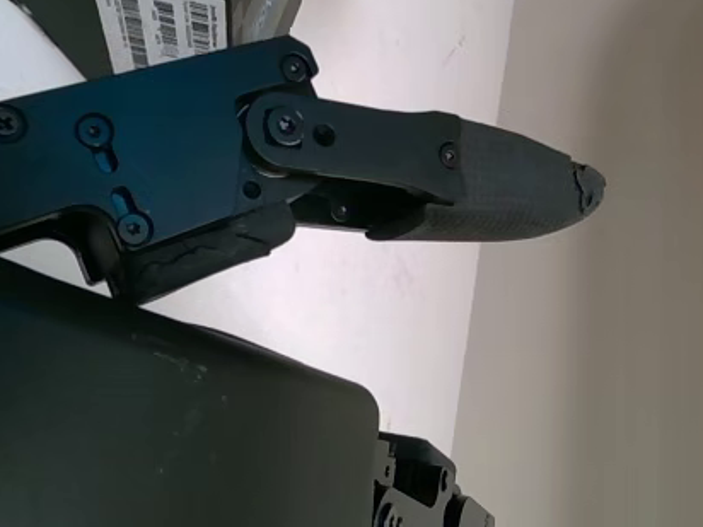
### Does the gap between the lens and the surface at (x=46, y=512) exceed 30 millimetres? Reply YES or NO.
YES.

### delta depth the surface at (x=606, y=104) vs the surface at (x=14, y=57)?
The front-to-back separation from the surface at (x=14, y=57) back to the surface at (x=606, y=104) is 687 millimetres.

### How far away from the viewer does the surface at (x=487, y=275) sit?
The picture puts the surface at (x=487, y=275) at a depth of 844 millimetres.

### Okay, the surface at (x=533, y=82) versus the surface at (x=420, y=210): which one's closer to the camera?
Of the surface at (x=420, y=210) and the surface at (x=533, y=82), the one nearer the lens is the surface at (x=420, y=210).

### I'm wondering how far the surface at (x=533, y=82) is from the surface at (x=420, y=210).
The surface at (x=420, y=210) and the surface at (x=533, y=82) are 887 millimetres apart.

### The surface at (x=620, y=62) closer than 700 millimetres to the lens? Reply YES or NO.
NO.

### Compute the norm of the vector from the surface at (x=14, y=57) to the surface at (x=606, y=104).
Straight-line distance, the surface at (x=14, y=57) to the surface at (x=606, y=104): 826 millimetres.

